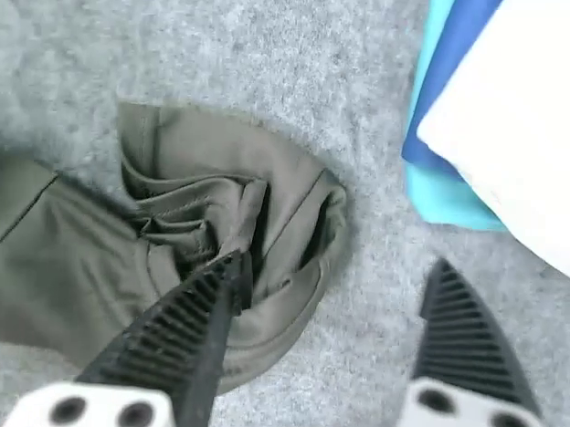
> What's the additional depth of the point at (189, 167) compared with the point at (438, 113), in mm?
about 70 mm
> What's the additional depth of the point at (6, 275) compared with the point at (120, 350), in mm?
about 131 mm
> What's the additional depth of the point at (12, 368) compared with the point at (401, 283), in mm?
about 41 mm
